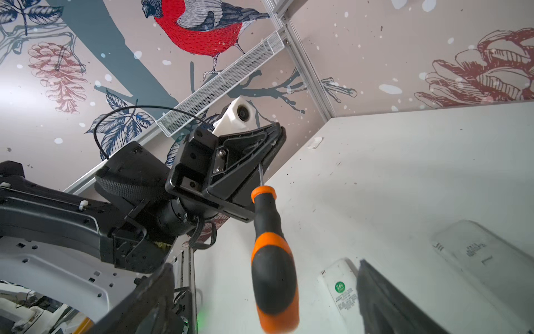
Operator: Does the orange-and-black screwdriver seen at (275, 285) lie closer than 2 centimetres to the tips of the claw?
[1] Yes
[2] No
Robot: [1] Yes
